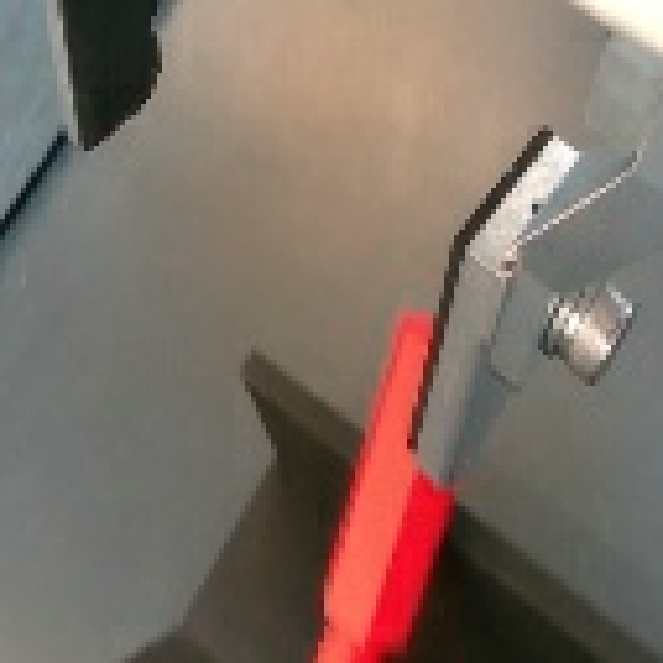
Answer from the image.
Please give distance of the surface at (237, 477) from the surface at (289, 394). No need to be exact. Spell it out.
Answer:
Six centimetres.
Checking: how far is the surface at (289, 394) from my camera right now? No need to be exact. Spell it out.
Answer:
Twenty-two centimetres.
What's the spatial distance between the surface at (70, 597) and the surface at (279, 472)? No need to be exact. Spell it out.
Answer:
Eight centimetres.
Depth of the surface at (279, 404) from the viewer? No need to be exact. Spell it out.
Answer:
Twenty-two centimetres.
Could you estimate how far the surface at (279, 472) is from the camera? No need to be exact. Spell it out.
Answer:
Twenty-six centimetres.
So how far away from us is the surface at (576, 613) in this picture? No need to be exact. Spell it out.
Answer:
Eighteen centimetres.
